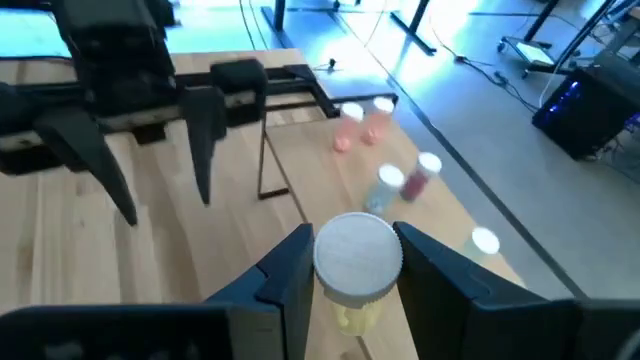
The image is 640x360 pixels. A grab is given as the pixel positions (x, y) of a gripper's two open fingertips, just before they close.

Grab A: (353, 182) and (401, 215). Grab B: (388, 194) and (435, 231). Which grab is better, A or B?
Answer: A

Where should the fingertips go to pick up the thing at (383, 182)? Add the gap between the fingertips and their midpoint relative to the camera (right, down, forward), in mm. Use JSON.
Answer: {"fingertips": [[350, 180], [411, 208]], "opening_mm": 70, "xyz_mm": [58, 16, 346]}

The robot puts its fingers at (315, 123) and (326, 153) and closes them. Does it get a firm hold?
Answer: No

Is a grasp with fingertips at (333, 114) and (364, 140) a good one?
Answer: Yes

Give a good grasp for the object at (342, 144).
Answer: [[327, 118], [366, 138]]

